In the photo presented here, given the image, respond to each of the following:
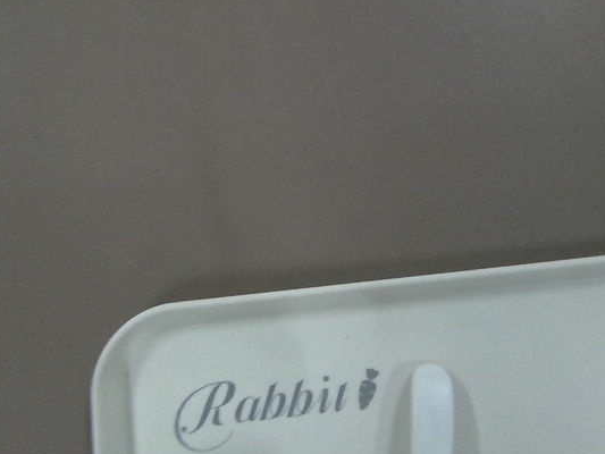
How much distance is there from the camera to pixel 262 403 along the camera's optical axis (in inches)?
8.83

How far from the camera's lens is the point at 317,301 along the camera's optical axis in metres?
0.224

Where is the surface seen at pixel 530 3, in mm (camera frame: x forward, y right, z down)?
(245, 107, -105)

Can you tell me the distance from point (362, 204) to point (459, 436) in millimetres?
107

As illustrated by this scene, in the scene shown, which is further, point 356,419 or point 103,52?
point 103,52

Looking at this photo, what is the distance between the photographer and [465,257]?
0.232 meters

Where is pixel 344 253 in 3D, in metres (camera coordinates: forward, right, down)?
(0.232, 0.019, 0.012)

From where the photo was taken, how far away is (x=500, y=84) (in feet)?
0.788

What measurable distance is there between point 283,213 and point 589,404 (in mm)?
156

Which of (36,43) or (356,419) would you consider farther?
(36,43)

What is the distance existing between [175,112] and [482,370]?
177mm

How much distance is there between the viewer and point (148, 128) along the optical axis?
0.786 feet

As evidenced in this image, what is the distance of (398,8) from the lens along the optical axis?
245 millimetres

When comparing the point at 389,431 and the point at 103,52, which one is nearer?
the point at 389,431

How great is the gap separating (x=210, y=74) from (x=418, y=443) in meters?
0.186

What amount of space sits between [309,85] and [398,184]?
0.200 ft

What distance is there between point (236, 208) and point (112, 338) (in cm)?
7.4

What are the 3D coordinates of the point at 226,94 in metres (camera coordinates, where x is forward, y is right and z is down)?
(0.241, -0.034, -0.060)

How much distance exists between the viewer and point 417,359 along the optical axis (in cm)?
22.6

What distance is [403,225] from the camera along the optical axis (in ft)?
0.766

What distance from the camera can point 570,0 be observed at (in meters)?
0.245
